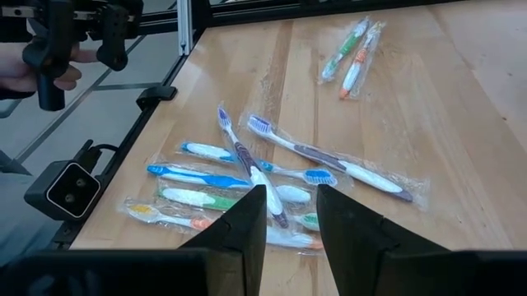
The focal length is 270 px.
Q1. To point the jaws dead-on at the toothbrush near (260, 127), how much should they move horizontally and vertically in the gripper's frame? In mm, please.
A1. 16 left and 28 down

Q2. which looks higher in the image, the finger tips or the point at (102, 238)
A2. the finger tips

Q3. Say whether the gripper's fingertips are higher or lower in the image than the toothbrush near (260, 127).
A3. lower

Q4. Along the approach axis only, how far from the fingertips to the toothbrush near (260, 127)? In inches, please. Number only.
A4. 7.8

